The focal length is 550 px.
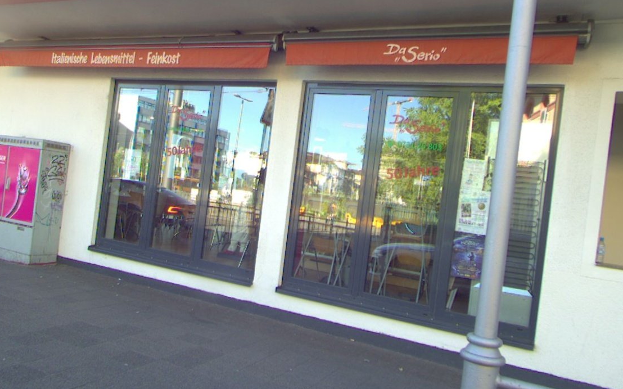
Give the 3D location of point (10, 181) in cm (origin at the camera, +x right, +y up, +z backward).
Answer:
(-436, 18, -762)

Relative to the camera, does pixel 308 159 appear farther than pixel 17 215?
No

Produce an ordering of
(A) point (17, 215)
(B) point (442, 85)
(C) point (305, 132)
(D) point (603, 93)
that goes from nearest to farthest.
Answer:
(D) point (603, 93), (B) point (442, 85), (C) point (305, 132), (A) point (17, 215)

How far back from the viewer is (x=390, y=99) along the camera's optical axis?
6.33 metres

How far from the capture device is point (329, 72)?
20.7 feet

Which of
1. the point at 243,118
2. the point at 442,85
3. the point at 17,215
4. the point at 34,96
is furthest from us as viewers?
the point at 243,118

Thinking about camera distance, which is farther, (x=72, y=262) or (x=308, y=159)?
(x=72, y=262)

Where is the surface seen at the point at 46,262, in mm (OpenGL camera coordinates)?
(-3830, -946, -7637)

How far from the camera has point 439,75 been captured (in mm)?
5883

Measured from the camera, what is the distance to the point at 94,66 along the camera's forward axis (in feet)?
23.7

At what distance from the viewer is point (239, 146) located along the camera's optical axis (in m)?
16.6

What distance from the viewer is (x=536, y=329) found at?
5.46 metres

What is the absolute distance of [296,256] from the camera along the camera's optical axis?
650 centimetres

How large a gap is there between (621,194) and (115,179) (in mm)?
6572

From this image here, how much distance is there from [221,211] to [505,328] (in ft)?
20.7

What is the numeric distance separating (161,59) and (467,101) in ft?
12.0

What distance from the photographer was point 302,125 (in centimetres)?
652

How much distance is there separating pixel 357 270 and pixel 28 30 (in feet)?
19.0

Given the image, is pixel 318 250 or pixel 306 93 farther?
pixel 318 250

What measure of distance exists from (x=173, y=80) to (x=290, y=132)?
1.92 metres

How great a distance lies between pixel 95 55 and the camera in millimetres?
7243

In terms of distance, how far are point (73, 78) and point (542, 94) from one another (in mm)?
6248

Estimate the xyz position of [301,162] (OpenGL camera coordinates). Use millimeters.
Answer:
(-137, 361, -6425)
